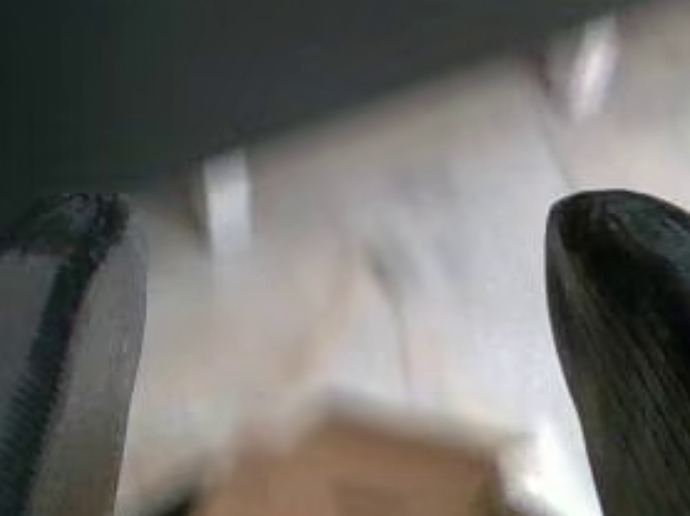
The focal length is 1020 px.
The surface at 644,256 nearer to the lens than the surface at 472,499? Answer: yes
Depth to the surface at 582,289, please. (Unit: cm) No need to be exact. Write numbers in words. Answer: nine centimetres
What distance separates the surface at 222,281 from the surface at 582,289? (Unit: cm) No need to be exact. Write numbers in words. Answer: seventy-eight centimetres
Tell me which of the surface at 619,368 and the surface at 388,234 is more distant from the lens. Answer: the surface at 388,234
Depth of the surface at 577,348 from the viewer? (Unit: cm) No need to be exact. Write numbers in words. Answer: ten centimetres
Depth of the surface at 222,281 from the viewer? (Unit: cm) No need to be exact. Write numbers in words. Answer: eighty-six centimetres
